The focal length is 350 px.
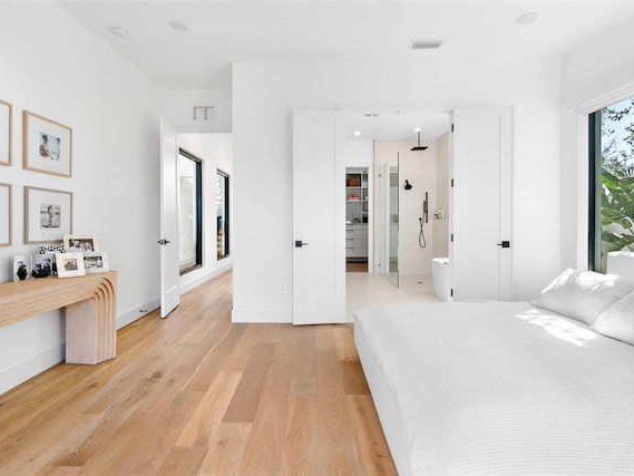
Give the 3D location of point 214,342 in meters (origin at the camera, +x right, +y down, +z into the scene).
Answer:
(-0.94, 0.96, 3.20)

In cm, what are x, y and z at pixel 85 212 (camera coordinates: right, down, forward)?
(-209, -23, 312)

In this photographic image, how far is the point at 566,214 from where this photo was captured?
379 centimetres

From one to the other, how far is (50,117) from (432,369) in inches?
127

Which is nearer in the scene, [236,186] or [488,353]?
[488,353]

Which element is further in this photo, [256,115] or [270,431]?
[256,115]

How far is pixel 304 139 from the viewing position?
3710 mm

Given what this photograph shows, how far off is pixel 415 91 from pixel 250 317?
3047 millimetres

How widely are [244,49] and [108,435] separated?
3407mm

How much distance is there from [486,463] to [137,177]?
162 inches

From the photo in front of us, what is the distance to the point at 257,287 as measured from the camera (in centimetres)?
388

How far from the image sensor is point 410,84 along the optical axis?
3.84 meters

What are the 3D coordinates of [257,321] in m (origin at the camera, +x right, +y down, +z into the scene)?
(-0.65, 0.92, 3.85)

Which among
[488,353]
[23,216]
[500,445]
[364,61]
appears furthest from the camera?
[364,61]

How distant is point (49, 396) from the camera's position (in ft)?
7.17

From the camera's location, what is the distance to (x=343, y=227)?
3838mm

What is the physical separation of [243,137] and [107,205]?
1541mm

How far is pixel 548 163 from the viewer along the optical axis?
385cm

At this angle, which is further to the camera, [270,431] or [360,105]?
[360,105]

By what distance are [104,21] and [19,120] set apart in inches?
49.1

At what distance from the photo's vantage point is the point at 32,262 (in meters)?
2.45

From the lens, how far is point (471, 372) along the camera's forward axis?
1.43 m

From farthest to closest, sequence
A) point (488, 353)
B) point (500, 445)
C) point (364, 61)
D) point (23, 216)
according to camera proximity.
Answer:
point (364, 61) > point (23, 216) > point (488, 353) > point (500, 445)
